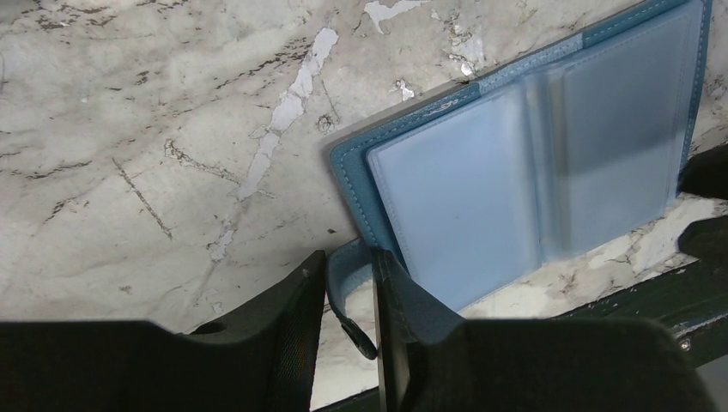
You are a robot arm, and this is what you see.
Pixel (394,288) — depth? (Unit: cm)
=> About 10.0 cm.
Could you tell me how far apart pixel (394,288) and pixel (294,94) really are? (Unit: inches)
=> They're about 2.7 in apart.
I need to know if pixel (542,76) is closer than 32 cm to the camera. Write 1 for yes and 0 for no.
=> 1
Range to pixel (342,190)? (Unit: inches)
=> Estimated at 5.5 in.
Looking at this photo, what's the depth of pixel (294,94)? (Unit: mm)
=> Maybe 120 mm.
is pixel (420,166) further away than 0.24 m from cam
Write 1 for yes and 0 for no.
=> 0
